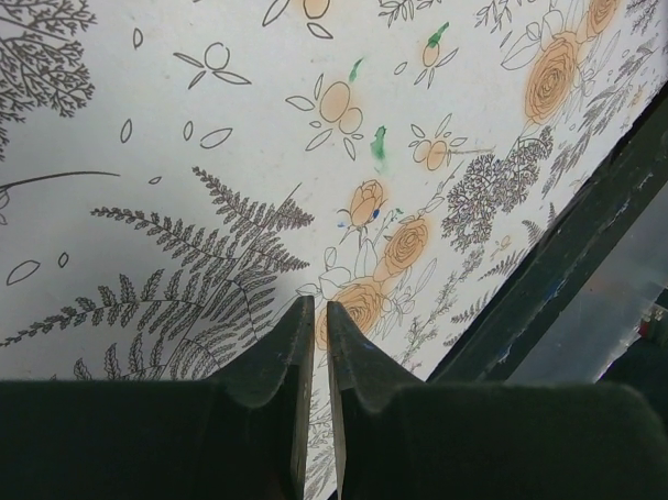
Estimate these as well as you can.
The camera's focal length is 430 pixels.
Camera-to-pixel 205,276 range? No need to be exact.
About 5 inches.
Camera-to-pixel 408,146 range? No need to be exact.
About 7 inches.
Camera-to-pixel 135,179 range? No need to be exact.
About 4 inches.
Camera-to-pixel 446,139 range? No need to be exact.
About 7 inches.
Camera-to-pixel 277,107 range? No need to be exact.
About 5 inches.
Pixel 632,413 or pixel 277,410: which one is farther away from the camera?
Pixel 277,410.
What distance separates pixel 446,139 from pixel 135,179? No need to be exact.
About 5 inches.
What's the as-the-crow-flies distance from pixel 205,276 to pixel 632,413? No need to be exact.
About 5 inches.
